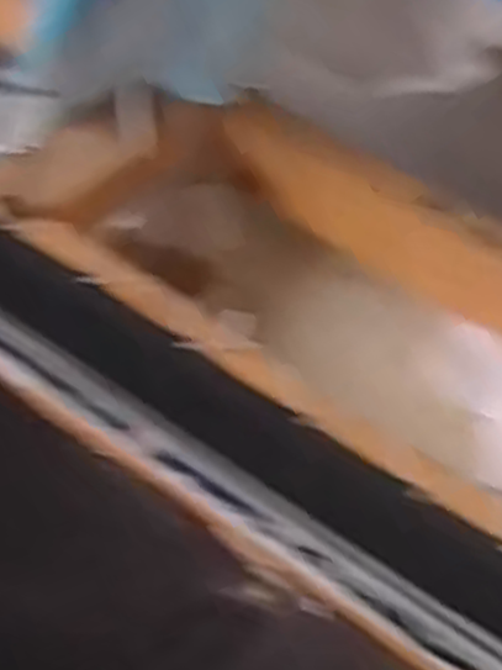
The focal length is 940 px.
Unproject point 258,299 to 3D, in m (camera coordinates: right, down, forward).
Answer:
(0.004, -0.019, 0.500)

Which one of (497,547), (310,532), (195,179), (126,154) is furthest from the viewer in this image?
(195,179)

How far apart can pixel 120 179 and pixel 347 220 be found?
0.122 metres

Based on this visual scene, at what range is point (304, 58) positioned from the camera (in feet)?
1.461

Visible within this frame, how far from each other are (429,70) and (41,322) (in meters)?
0.221

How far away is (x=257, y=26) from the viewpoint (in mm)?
425

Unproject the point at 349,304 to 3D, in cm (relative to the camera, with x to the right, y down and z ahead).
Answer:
(5.2, -1.6, 50.8)

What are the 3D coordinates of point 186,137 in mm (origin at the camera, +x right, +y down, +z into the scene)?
(-31, -94, 447)

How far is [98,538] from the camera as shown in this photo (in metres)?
0.422

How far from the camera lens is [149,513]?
0.422m

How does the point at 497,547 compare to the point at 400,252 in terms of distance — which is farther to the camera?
the point at 400,252

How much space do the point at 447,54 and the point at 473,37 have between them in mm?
15

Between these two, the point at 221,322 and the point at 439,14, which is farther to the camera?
the point at 439,14

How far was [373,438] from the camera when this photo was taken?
365mm

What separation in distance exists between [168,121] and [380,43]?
103mm

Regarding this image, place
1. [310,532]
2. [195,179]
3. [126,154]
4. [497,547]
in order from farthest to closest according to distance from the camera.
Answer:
[195,179], [126,154], [310,532], [497,547]

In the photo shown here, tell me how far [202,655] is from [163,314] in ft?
0.475

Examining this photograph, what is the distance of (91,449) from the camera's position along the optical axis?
0.431 metres

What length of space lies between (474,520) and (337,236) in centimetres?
18.9

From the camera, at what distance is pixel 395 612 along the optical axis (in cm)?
39.5

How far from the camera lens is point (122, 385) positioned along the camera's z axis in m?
0.411

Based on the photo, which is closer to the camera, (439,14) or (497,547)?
(497,547)

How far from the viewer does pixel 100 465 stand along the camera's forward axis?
0.430 meters
